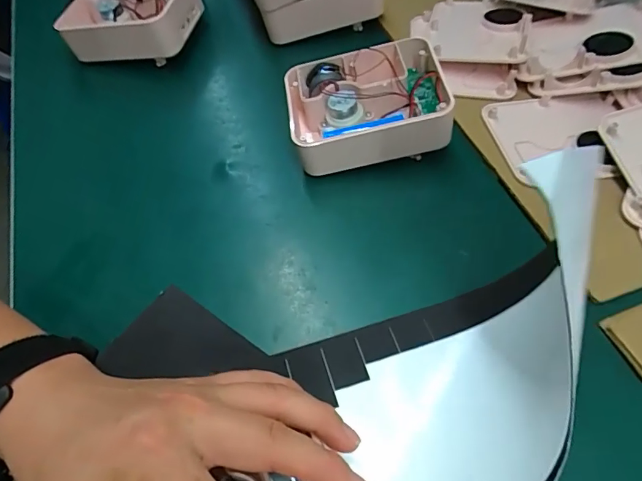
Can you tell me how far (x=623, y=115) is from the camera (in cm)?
36.2

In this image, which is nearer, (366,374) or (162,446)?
(162,446)

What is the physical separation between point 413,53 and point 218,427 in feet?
1.103

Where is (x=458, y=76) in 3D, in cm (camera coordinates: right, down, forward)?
(13.1, -15.7, 43.0)

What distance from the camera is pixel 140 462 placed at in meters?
0.182

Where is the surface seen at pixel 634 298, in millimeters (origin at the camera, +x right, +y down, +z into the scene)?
(214, 40, 308)

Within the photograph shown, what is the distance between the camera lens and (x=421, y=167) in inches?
14.86

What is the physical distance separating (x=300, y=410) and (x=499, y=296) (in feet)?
0.520

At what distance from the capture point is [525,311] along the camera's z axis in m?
0.287

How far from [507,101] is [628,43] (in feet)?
0.360

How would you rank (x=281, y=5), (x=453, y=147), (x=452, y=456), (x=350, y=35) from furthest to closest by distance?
(x=350, y=35), (x=281, y=5), (x=453, y=147), (x=452, y=456)

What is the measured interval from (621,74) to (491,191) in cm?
16.0

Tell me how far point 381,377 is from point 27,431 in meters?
0.194

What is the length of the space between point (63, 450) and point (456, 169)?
32.5 cm

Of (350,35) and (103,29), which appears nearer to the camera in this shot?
(103,29)

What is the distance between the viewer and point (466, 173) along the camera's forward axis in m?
0.376

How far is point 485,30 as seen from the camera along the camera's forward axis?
44.9 cm

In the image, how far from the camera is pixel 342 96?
0.368 meters

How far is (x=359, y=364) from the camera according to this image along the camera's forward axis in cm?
29.4

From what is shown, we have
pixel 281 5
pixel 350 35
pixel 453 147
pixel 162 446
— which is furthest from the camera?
pixel 350 35

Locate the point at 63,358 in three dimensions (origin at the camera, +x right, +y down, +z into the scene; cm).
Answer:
(-13.7, 6.3, 24.0)

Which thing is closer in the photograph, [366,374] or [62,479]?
[62,479]

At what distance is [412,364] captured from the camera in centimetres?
29.4
